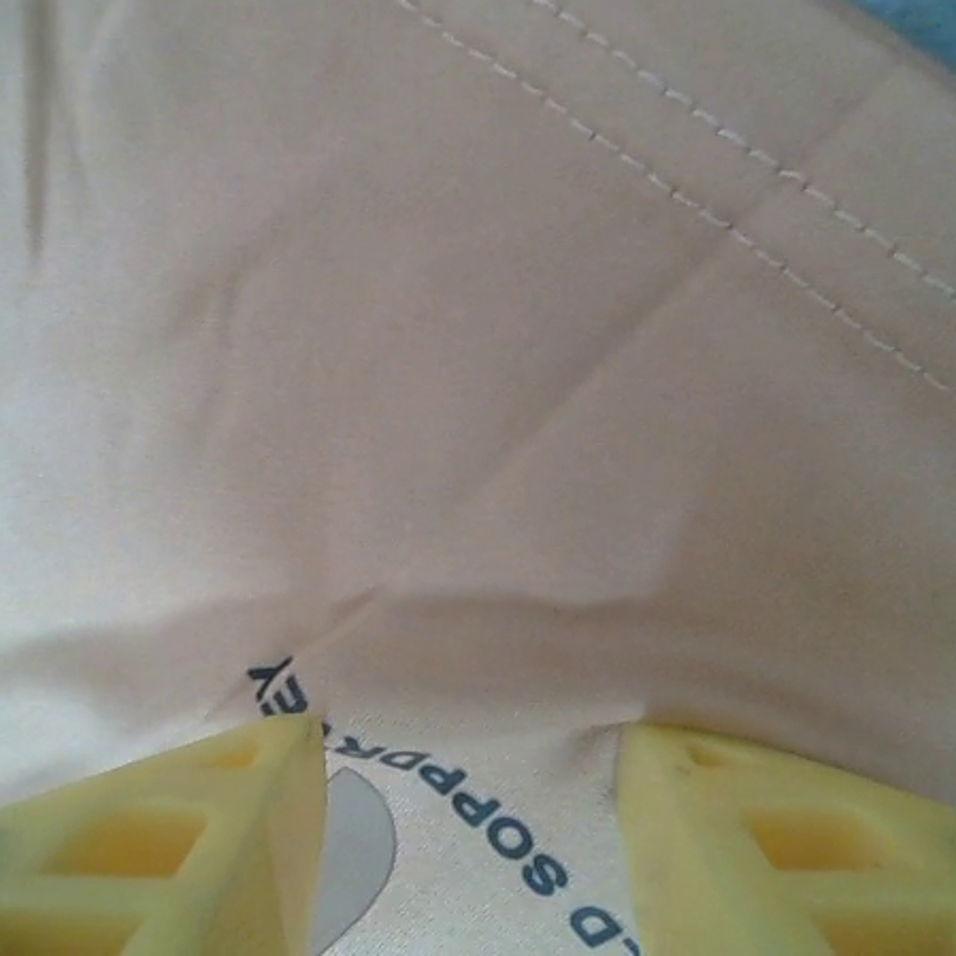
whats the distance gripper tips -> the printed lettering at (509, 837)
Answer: about 1.5 cm
